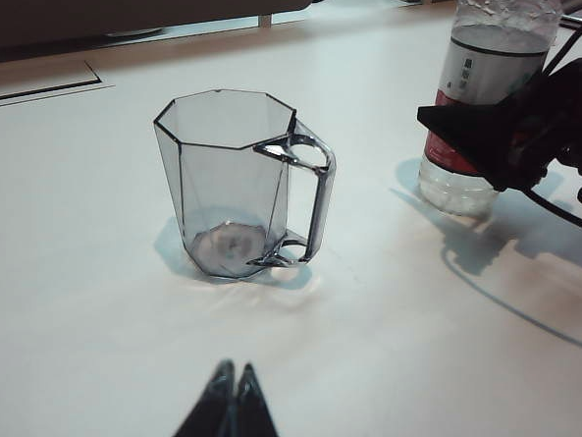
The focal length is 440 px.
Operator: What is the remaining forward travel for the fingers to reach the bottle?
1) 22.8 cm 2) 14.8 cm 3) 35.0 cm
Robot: 1
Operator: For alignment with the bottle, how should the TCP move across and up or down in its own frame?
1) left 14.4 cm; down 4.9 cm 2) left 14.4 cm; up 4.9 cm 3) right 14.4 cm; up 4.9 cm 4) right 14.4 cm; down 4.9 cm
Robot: 3
